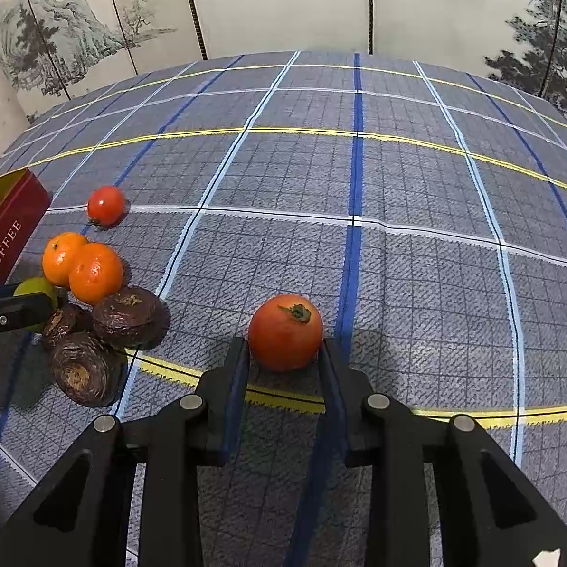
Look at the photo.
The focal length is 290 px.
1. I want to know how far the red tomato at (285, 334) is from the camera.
0.107 metres
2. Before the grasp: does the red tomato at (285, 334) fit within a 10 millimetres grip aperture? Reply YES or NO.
NO
